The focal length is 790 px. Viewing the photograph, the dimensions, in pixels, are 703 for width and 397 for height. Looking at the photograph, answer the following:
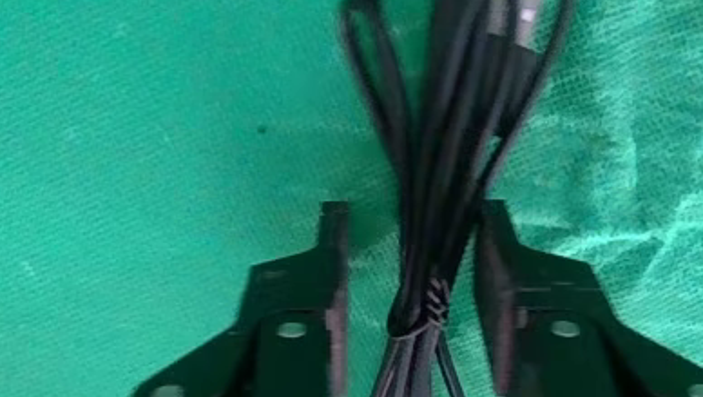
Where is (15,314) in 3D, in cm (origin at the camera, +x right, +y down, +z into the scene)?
(-7.1, 2.5, 16.7)

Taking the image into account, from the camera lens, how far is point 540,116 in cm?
15.7

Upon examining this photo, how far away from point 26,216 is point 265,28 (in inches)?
2.44

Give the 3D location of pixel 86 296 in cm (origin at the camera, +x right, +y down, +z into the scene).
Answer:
(-5.6, 2.1, 16.6)

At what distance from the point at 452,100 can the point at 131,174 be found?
0.213ft

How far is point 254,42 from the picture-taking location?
15.2 centimetres

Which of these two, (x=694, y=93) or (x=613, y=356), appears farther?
(x=694, y=93)

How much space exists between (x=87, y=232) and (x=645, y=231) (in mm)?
115

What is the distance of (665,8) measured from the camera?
0.496 feet

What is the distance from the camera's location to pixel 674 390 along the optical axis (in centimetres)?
9.5

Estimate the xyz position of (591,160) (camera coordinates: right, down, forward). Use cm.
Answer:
(4.9, -0.8, 15.9)

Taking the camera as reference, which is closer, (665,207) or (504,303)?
(504,303)

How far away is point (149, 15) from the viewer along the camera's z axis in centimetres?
15.0

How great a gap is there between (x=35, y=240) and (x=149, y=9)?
0.053 m

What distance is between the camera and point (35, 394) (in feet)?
0.565

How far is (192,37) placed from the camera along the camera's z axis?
0.497 ft

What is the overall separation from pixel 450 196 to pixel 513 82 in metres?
0.025

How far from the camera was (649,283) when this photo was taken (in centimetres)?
16.7

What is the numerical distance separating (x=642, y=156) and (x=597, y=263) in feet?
0.079

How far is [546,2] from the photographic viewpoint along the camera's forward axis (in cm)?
15.1
